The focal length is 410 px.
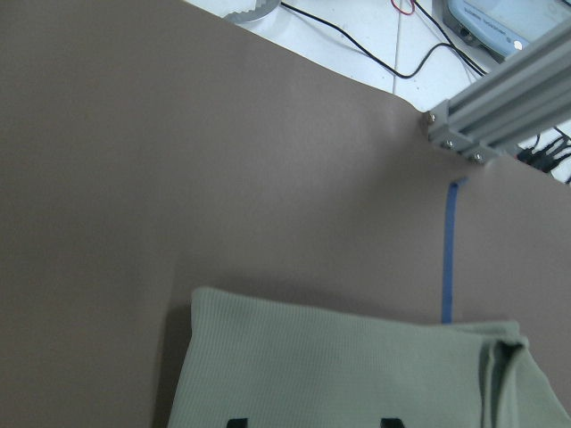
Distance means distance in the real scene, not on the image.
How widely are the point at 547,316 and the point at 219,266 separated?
11.69 inches

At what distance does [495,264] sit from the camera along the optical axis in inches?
13.92

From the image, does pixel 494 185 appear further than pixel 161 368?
Yes

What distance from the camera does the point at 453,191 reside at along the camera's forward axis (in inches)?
14.04

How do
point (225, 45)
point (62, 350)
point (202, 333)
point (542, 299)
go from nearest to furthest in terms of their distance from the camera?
1. point (62, 350)
2. point (202, 333)
3. point (225, 45)
4. point (542, 299)

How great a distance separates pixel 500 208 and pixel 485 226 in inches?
1.26

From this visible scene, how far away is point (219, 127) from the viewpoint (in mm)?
278

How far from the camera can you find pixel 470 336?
317 mm

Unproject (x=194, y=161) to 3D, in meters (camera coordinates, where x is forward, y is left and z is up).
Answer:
(0.263, 0.058, 0.035)

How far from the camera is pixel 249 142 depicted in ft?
0.933

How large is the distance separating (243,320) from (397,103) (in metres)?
0.228

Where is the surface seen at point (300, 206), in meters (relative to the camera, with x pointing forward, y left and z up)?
(0.287, -0.010, 0.007)

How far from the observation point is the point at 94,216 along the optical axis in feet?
0.750

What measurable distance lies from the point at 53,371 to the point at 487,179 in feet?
1.199

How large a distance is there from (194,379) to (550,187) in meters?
0.391

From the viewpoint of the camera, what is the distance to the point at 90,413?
0.202 meters

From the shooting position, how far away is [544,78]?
27.3 centimetres

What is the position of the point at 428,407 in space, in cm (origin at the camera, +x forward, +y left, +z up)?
(28.2, -9.7, -13.1)

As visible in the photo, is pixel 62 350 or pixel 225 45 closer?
pixel 62 350

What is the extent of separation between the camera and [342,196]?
0.999ft

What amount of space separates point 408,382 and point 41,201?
0.252m

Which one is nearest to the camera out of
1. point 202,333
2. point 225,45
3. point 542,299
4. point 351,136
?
point 202,333

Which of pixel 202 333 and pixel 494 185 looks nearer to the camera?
pixel 202 333
